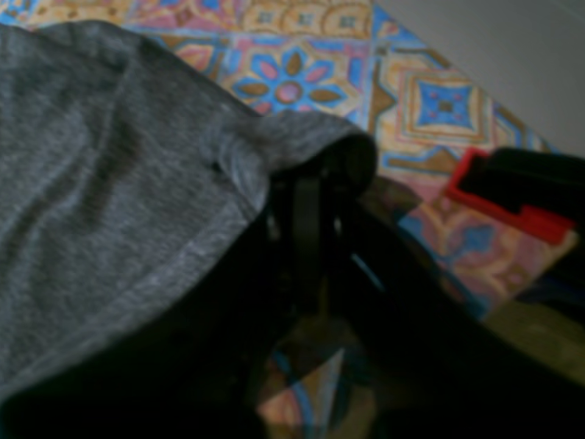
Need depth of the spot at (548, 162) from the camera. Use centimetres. Maybe 12.7 cm.
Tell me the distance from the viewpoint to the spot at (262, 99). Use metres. Around 0.203 m.
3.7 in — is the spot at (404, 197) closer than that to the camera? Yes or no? no
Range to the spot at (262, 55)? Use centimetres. 21.5 cm, roughly.
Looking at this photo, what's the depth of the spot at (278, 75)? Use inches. It's about 8.1 in away.
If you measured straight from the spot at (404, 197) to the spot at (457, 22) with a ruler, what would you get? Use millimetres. Just about 127 mm.
